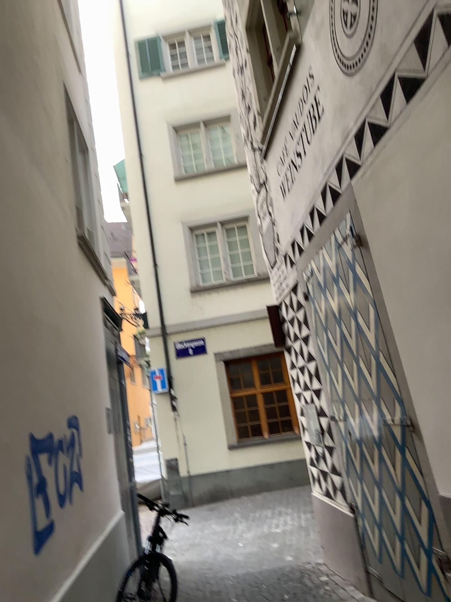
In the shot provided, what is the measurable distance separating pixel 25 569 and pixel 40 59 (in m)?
4.15

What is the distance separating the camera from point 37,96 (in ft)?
13.7

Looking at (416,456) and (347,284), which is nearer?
(416,456)

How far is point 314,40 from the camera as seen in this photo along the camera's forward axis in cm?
352

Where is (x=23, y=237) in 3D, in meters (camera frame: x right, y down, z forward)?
(-1.23, -0.37, 3.04)

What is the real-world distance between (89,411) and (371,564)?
2734 mm

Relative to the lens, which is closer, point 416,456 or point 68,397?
point 416,456

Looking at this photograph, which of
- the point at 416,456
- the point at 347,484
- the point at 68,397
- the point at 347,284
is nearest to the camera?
the point at 416,456

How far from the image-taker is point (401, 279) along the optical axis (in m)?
2.73

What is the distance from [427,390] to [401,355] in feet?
0.96

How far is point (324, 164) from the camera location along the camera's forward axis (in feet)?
11.7

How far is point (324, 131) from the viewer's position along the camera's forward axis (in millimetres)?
3508

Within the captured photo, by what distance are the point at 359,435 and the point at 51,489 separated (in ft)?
7.17

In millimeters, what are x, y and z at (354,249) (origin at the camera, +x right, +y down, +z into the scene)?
(844, -329, 3299)

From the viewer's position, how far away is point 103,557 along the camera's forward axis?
4379 millimetres

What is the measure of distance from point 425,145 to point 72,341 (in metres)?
3.25

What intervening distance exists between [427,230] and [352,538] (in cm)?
316

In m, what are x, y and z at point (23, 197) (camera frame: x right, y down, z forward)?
(-1.27, -0.64, 3.15)

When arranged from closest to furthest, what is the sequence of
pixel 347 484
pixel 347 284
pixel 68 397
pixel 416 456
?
pixel 416 456 < pixel 347 284 < pixel 68 397 < pixel 347 484

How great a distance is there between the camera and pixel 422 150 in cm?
233

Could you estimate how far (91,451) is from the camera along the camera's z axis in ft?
14.8

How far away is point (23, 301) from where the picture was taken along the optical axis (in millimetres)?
2830

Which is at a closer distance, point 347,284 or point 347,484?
point 347,284
